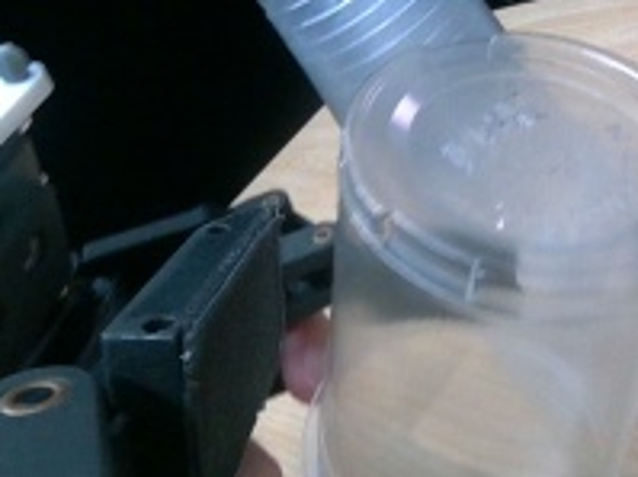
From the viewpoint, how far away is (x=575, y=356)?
10.2 cm

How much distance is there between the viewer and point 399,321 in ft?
0.37

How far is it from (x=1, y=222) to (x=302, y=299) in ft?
0.22

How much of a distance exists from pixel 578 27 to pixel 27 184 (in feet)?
1.39

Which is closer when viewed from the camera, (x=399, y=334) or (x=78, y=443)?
(x=78, y=443)

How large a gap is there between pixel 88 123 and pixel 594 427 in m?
1.11

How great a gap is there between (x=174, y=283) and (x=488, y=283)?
0.138 feet

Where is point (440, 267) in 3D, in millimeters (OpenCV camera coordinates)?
(18, 4, 100)

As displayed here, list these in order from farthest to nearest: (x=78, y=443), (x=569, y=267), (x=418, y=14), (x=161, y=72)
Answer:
(x=161, y=72) → (x=418, y=14) → (x=569, y=267) → (x=78, y=443)

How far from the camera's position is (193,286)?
0.09 meters

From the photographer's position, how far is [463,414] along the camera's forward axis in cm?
11.7

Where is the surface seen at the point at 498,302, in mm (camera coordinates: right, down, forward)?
(26, 9, 97)

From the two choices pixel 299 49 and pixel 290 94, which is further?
pixel 290 94

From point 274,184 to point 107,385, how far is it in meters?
0.55

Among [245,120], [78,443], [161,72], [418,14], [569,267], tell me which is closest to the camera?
[78,443]

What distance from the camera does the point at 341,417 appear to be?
15.2 cm

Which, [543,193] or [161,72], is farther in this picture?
[161,72]

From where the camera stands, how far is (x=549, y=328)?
0.320 ft

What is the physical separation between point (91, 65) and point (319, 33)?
1.02 meters

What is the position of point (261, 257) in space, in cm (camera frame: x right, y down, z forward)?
(-0.8, 0.3, 10.1)

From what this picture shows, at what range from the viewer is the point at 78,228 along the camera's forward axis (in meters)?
1.16

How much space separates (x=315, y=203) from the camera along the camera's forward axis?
0.54 meters

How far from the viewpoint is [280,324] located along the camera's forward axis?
0.12 meters
